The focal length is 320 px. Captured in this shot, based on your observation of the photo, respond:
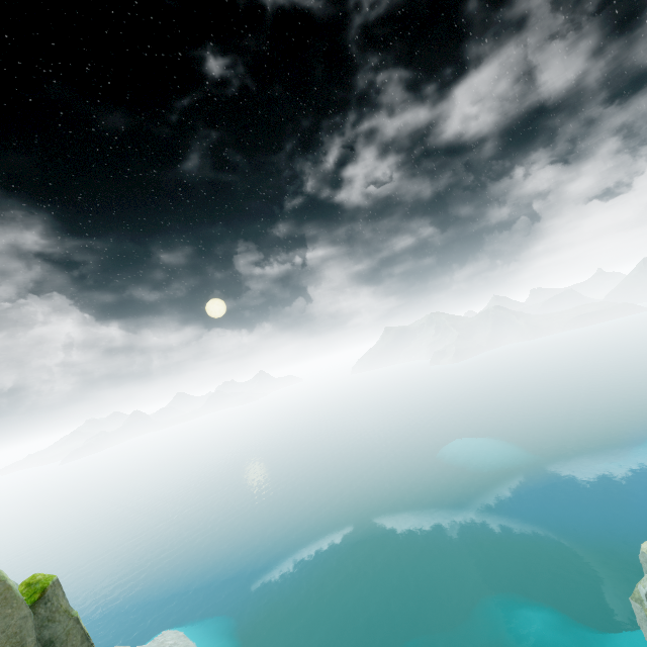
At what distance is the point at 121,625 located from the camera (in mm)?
72000

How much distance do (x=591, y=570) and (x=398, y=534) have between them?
36.7m

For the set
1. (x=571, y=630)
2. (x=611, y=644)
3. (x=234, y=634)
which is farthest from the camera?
(x=234, y=634)

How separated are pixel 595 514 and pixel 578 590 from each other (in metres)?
18.6

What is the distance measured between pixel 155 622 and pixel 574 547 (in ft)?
272

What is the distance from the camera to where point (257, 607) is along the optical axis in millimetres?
60719

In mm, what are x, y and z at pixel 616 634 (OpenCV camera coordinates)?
(30929, 32852, 34188)

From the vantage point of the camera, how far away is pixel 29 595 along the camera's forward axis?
9.68 metres

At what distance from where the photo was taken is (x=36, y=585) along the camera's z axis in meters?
9.96

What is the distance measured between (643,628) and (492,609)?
17.6 meters

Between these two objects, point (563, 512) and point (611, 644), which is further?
point (563, 512)

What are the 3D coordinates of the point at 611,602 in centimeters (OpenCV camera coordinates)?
(3909, 3785, 4397)

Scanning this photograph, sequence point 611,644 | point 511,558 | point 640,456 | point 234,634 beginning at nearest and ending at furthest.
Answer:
point 611,644 < point 234,634 < point 511,558 < point 640,456

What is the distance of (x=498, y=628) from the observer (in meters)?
40.1

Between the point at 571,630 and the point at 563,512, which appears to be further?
the point at 563,512

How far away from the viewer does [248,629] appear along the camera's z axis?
5412 centimetres

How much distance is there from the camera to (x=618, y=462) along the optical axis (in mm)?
67625

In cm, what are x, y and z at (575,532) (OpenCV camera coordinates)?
(4549, 3765, 5834)

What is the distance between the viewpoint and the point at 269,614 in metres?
58.9

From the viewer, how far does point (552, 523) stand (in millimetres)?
63469

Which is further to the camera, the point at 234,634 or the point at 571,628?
the point at 234,634

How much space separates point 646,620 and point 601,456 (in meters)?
59.5

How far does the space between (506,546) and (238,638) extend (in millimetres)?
49682
